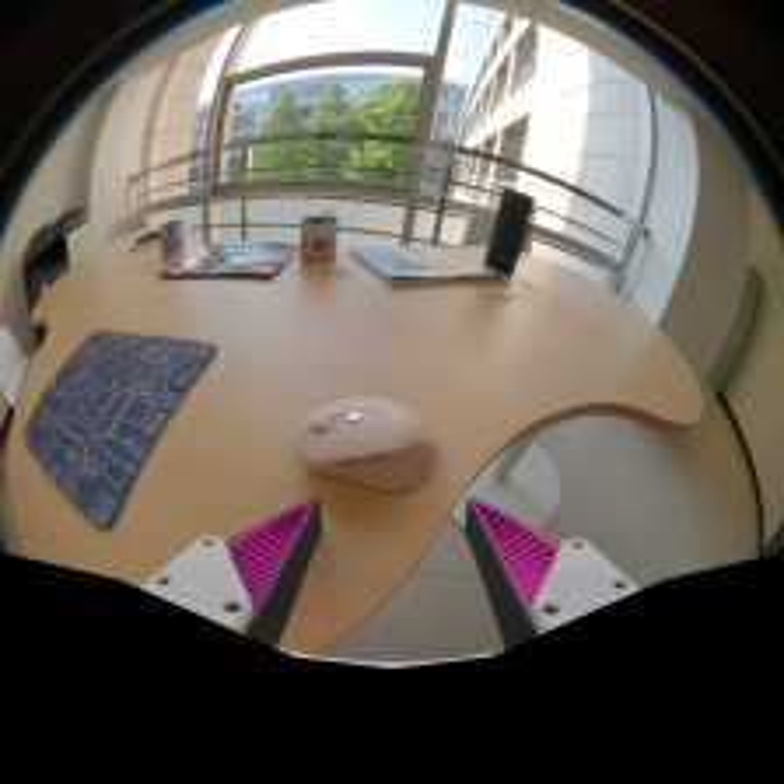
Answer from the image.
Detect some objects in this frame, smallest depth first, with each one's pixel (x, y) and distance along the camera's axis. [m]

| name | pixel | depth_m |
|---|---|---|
| beige computer mouse | [376, 442] | 0.215 |
| small can | [320, 236] | 0.502 |
| magazine | [215, 257] | 0.536 |
| small can | [173, 246] | 0.560 |
| magazine | [407, 264] | 0.568 |

